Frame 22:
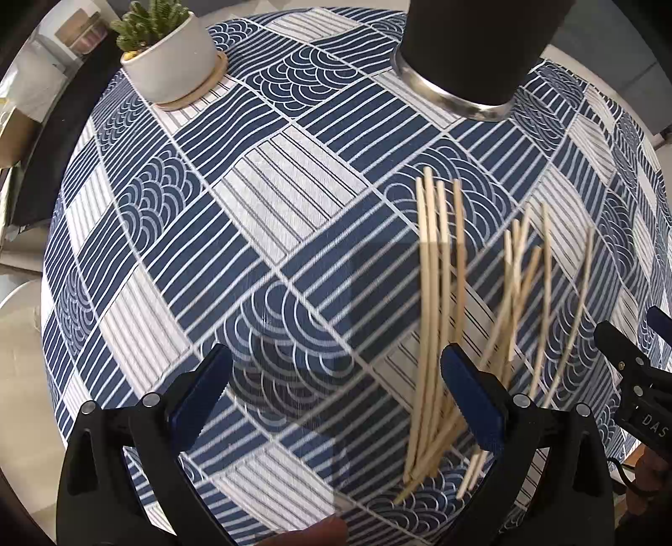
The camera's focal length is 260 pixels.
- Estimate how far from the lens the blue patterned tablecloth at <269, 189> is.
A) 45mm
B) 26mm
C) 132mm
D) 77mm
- C
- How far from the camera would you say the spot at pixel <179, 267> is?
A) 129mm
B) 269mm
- A
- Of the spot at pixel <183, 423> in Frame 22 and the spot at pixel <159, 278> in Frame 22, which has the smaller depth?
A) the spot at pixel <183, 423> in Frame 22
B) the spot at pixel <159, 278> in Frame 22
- A
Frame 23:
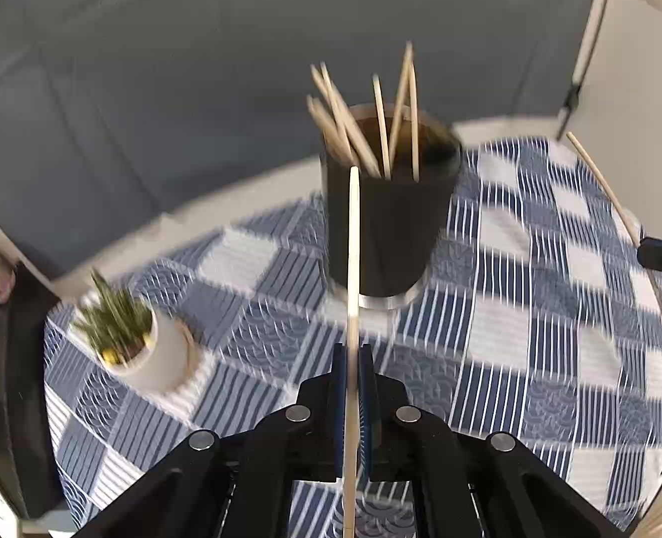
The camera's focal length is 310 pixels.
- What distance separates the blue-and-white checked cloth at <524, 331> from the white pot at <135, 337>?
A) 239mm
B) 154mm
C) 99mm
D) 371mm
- D
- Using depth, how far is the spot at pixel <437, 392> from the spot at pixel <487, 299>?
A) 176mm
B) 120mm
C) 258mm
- B
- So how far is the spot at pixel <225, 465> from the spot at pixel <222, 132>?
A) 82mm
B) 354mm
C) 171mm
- B
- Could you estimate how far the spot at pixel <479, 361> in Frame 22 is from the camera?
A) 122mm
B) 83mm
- A
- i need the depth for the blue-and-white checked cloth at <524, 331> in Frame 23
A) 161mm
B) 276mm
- B
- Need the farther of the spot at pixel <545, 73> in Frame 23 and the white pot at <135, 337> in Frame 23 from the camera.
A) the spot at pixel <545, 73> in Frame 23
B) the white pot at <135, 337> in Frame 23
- A
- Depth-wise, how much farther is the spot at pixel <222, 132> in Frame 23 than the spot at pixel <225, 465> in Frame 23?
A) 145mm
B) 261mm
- B
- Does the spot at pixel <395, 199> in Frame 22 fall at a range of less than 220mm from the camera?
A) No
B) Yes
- B
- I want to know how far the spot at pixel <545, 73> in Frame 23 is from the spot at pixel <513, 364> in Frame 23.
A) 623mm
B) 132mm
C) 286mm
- A
